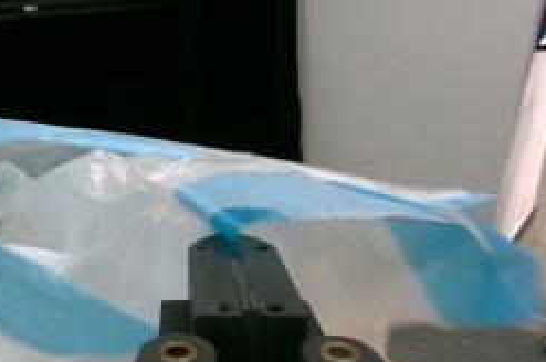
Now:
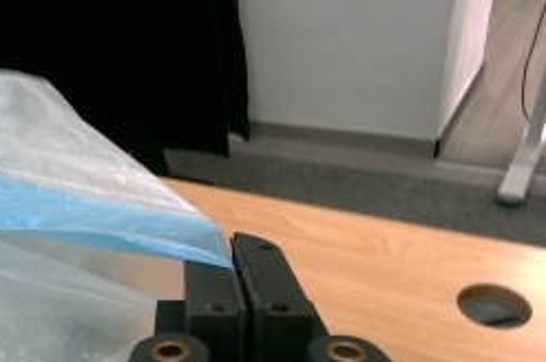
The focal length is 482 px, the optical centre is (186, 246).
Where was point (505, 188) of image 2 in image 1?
out of view
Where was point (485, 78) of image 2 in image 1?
[536, 220]
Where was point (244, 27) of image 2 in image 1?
[305, 148]
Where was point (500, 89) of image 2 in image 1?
out of view
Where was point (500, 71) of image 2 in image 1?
out of view
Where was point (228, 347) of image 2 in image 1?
on the gripper
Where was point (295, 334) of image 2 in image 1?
on the gripper
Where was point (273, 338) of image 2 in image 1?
on the gripper
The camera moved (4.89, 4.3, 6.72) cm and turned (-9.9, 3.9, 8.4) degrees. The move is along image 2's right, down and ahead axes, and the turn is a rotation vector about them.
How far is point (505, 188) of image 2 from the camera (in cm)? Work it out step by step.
Match in image 1: out of view, so can't triangulate
Estimated depth ≈ 142.0 cm
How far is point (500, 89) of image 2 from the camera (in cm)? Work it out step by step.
Match in image 1: out of view, so can't triangulate
Estimated depth ≈ 199.3 cm
